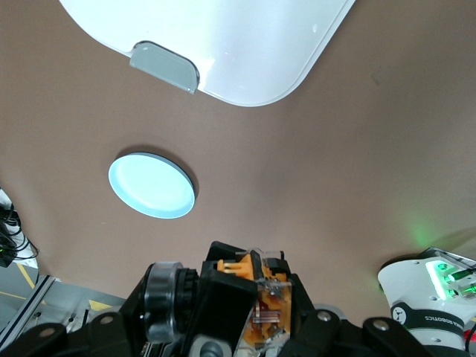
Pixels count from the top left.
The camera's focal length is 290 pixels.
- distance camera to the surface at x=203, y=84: 27 centimetres
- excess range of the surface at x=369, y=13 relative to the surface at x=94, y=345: 25 centimetres
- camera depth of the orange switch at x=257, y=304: 12 centimetres
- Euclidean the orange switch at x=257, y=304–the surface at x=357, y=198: 47 centimetres
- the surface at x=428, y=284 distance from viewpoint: 57 centimetres
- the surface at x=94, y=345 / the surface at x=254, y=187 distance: 49 centimetres
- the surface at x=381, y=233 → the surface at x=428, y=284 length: 13 centimetres
